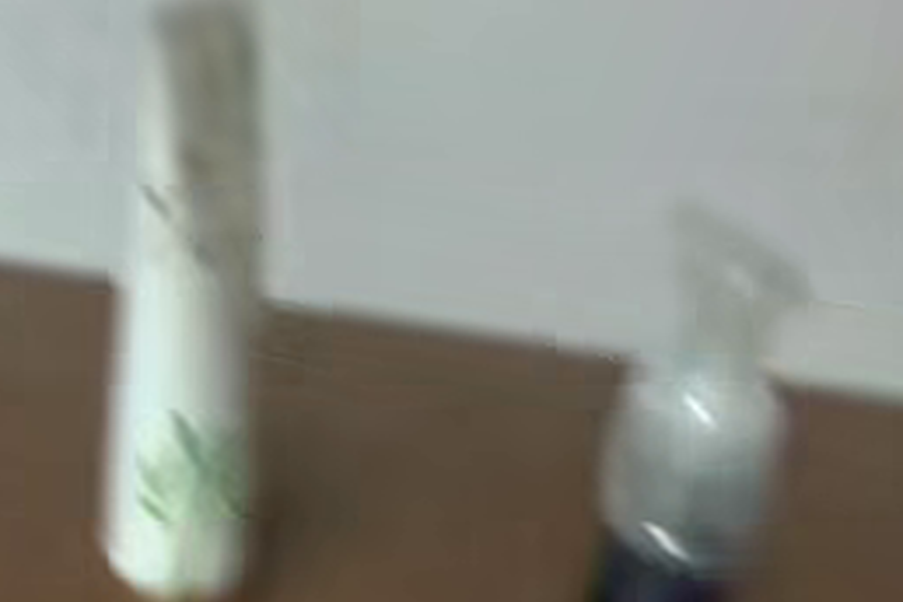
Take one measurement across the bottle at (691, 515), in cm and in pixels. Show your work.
Actual size ~ 4.2 cm
Edges: (600, 494), (756, 530)
Size in the image = sqrt((756 - 600)**2 + (530 - 494)**2) = 160 px
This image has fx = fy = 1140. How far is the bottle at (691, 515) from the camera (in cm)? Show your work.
Depth = focal length * actual size / size in the image = 1140 * 4.2 / 160 = 29.9 cm
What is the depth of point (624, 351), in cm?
62.3
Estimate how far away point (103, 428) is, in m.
0.50
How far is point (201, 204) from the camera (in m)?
0.32
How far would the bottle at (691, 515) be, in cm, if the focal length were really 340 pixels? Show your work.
Depth = focal length * actual size / size in the image = 340 * 4.2 / 160 = 8.9 cm
